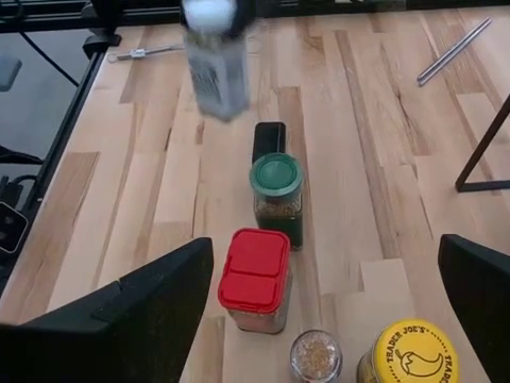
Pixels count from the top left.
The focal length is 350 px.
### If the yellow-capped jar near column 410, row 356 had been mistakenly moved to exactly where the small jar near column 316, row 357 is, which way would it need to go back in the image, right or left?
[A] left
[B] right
[B]

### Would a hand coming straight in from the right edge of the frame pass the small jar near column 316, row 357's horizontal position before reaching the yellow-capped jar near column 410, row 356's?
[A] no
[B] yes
[A]

